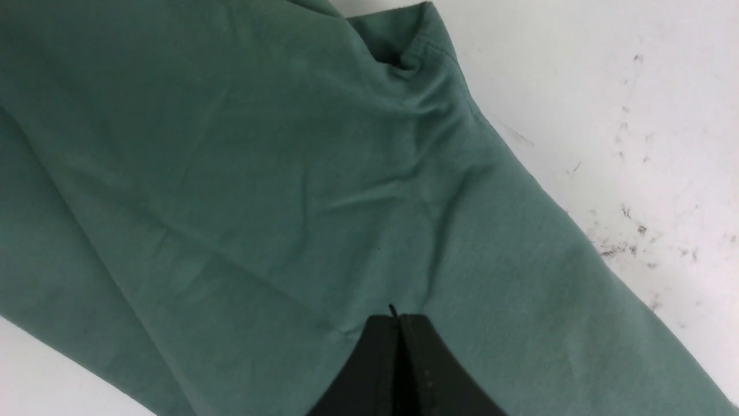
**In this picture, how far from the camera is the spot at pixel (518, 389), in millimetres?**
239 millimetres

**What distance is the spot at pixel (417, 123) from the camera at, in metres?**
0.237 metres

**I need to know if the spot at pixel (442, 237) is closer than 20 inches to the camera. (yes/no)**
yes

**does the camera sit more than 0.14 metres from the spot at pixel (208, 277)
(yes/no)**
yes

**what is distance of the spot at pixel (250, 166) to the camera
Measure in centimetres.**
24.8 centimetres

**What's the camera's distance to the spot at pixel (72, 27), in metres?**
0.251 metres

